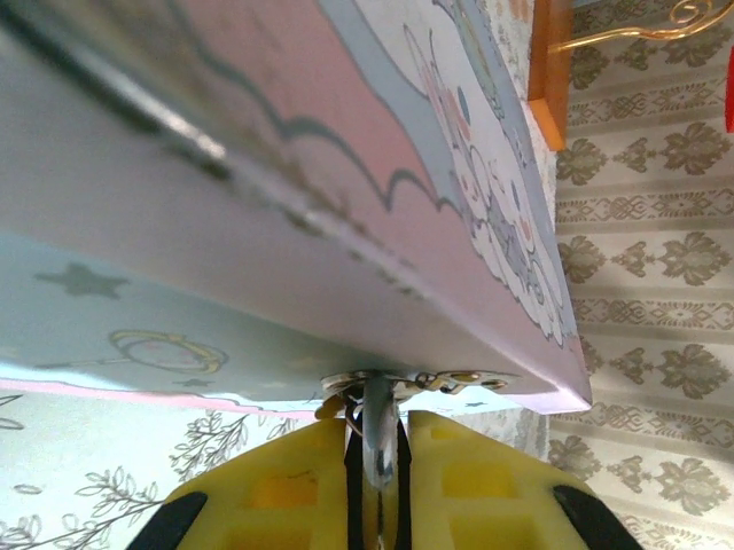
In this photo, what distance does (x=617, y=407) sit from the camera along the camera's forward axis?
1.932 feet

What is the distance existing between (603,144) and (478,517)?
0.680m

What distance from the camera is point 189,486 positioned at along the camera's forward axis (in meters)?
0.066

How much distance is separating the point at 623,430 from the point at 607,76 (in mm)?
489

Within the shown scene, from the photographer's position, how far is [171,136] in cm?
3.2

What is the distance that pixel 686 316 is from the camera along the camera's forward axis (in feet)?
1.823

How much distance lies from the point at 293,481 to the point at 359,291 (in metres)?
0.039

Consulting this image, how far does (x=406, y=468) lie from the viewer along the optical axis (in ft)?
0.241

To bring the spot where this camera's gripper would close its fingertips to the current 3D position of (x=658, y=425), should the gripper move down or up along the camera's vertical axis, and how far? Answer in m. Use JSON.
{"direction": "down", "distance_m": 0.157}

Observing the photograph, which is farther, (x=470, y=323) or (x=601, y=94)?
(x=601, y=94)

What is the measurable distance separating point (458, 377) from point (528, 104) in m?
0.467

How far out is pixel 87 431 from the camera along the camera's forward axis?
4.51 inches

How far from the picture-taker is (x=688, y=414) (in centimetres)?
54.7

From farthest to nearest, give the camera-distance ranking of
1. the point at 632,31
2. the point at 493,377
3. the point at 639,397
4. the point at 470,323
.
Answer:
the point at 639,397 > the point at 632,31 > the point at 493,377 > the point at 470,323

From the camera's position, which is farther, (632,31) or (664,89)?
(664,89)

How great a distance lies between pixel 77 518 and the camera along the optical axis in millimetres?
113

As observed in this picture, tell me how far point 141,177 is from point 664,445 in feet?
2.259

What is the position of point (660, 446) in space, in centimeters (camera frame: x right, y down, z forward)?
(36.6, 21.6, 56.0)

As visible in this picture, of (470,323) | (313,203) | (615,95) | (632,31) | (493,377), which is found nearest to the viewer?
(313,203)

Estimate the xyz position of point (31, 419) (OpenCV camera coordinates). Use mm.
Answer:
(-80, 34, 104)

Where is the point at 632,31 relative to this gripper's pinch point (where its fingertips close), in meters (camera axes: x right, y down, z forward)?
(0.290, -0.307, 0.399)

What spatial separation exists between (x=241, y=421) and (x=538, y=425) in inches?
18.60

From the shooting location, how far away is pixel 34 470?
10.5cm

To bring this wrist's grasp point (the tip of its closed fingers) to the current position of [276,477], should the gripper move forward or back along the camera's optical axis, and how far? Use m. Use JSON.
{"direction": "back", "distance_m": 0.022}

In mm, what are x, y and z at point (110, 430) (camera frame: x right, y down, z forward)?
(-70, 42, 120)

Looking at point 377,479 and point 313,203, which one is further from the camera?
point 377,479

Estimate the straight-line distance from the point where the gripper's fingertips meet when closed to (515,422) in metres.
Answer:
0.405
